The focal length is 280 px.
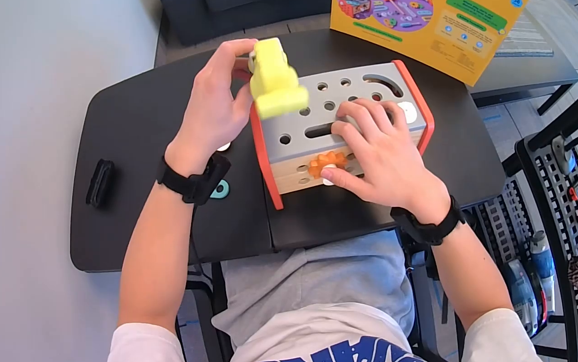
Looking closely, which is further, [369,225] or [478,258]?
[369,225]

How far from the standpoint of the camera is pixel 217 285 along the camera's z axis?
2.035 feet

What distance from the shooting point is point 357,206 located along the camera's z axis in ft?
1.643

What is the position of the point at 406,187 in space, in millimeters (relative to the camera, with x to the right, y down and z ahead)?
(140, 8, 311)

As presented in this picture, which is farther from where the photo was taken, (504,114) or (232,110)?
(504,114)

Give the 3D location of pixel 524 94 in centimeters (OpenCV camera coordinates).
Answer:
(127.8, -47.2, 105.6)

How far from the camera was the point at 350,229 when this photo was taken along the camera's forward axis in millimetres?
500

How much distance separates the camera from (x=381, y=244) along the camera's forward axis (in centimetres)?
50.7

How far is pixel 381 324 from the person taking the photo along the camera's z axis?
38.4 centimetres

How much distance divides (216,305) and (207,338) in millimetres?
91

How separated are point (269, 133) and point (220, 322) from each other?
376 millimetres

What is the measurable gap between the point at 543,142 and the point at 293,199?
2.905ft

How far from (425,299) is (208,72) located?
63.2 cm

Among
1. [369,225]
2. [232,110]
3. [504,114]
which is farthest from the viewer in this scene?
[504,114]

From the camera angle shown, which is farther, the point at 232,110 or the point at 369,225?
the point at 369,225

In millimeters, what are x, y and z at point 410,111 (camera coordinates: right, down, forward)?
(165, -95, 346)

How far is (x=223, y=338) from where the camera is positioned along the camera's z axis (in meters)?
0.575

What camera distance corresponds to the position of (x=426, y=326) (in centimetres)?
54.5

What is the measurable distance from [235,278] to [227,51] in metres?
0.426

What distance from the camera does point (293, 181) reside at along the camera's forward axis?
0.400 metres

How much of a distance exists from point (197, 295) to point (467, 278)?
0.568 m

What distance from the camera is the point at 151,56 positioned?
1.415 meters

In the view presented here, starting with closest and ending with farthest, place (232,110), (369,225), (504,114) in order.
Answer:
1. (232,110)
2. (369,225)
3. (504,114)
